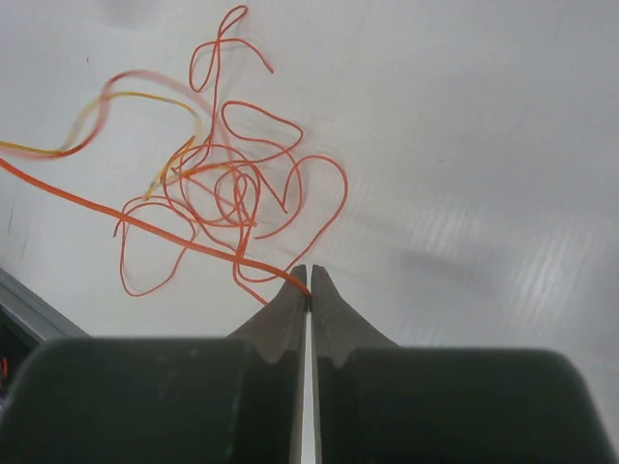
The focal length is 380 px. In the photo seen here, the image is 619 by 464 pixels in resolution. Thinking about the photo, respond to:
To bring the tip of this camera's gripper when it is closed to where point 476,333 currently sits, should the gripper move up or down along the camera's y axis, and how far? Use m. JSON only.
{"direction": "down", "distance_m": 0.048}

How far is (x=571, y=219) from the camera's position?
0.729ft

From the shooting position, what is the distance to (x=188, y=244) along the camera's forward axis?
0.34 meters

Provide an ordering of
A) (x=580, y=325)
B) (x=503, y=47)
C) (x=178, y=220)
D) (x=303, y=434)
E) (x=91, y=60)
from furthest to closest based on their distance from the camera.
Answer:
(x=91, y=60), (x=178, y=220), (x=303, y=434), (x=503, y=47), (x=580, y=325)

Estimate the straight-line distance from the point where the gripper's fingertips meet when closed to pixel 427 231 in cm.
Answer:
13.0

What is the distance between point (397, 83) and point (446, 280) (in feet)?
0.46

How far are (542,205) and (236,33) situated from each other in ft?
0.90

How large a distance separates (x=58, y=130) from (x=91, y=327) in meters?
0.22

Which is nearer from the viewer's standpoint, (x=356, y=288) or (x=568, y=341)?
(x=568, y=341)

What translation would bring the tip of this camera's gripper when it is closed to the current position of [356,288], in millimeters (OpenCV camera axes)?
(30, 24, 122)

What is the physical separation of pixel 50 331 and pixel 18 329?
0.05m

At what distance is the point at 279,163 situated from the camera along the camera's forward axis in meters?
0.30

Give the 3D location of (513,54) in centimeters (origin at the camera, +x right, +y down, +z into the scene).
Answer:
(12.3, -10.9, 23.9)

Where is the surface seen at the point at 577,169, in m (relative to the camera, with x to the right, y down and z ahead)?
(0.152, -0.035, 0.222)

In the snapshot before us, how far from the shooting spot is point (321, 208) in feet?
0.94

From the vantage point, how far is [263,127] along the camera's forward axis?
0.31 m

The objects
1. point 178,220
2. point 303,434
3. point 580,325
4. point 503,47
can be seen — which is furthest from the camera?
point 178,220

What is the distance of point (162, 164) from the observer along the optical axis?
0.36 m

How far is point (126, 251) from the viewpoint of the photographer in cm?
37.1

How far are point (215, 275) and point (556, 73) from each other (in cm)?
28.1

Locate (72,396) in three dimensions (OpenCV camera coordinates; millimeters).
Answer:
(-21, 14, 32)

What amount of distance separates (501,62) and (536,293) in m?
0.14

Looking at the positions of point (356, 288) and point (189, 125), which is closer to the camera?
point (356, 288)

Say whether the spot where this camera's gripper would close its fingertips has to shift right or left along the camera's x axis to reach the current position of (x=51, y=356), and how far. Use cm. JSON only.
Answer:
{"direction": "left", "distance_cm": 2.3}

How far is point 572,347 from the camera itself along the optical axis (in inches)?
8.61

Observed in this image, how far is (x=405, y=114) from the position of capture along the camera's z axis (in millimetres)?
264

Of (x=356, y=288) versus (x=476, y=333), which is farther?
(x=356, y=288)
